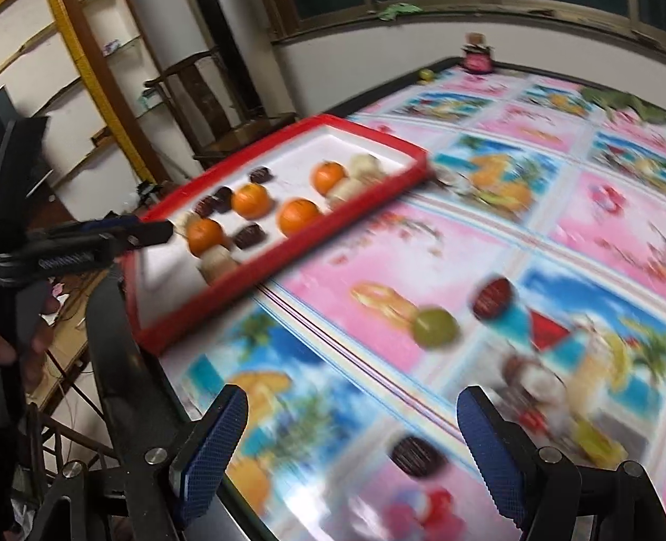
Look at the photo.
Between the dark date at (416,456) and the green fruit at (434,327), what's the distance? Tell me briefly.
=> Approximately 0.070 m.
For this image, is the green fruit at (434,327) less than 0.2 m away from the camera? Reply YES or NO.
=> YES
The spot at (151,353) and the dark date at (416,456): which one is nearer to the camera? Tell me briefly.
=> Going with the dark date at (416,456).
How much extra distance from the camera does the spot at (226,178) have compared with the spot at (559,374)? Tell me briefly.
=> Looks like 0.247 m.
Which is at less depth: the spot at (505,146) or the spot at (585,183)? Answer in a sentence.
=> The spot at (585,183) sits closer.
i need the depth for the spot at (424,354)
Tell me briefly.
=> About 0.177 m from the camera.
